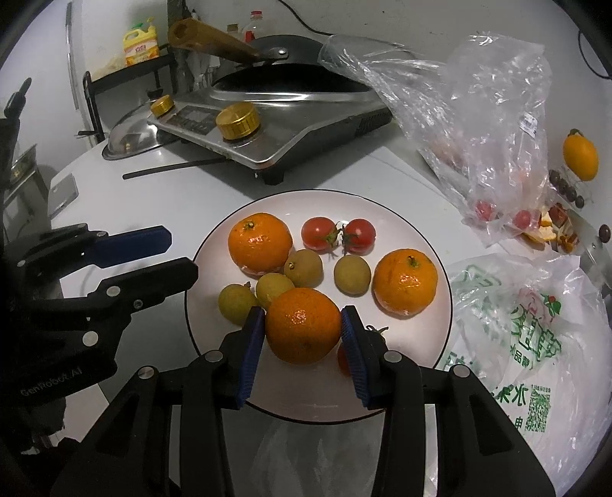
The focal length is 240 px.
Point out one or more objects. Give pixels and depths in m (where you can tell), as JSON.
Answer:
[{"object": "held orange", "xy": [302, 325], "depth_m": 0.103}, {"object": "clear plastic bag", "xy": [478, 115]}]

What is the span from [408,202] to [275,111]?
182 millimetres

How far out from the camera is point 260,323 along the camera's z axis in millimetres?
105

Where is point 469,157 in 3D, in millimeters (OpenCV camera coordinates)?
(205, -113, 218)

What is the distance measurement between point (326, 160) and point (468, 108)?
0.202m

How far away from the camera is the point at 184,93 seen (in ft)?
2.382

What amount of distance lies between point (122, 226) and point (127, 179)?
0.127 m

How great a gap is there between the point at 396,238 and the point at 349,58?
0.299m

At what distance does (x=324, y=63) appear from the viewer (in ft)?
0.977

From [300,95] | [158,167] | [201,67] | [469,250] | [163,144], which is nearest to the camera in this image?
[469,250]

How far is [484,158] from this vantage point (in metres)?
0.201

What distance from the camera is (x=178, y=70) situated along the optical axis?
644 mm

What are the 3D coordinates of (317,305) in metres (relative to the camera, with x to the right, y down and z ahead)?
(0.007, 0.026, 0.108)

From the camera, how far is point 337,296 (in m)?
0.162

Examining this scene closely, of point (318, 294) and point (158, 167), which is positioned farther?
point (158, 167)

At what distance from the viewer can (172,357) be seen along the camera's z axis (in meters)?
0.132

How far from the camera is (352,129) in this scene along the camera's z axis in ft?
0.964

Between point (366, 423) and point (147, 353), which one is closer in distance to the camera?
point (366, 423)
